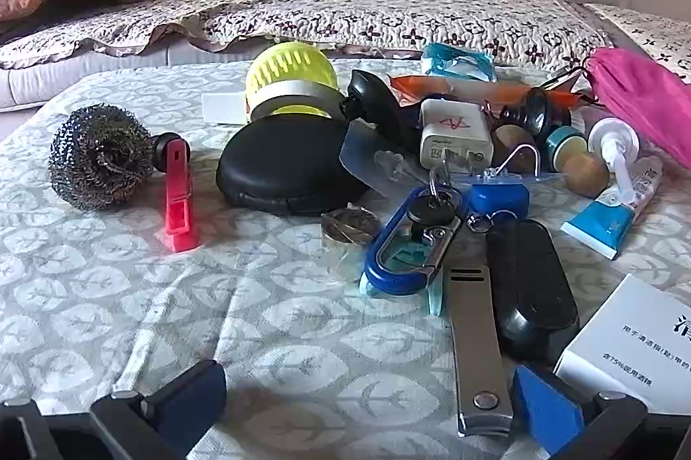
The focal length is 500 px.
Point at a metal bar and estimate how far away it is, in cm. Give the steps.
Location: (479, 350)
Endpoints: (454, 353), (499, 349)
Apparent size = sqrt((499 - 454)**2 + (353 - 349)**2) = 45 px
Real size ~ 1.4 cm
Depth = focal length * real size / apparent size = 500 * 1.4 / 45 = 15.6 cm
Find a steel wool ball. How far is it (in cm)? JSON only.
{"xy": [100, 158], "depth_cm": 18.8}
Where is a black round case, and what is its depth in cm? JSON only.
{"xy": [288, 165], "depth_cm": 19.9}
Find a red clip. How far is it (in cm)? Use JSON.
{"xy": [177, 197], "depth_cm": 19.6}
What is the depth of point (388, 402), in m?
0.134
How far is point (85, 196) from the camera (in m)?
0.191
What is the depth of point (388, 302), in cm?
16.6
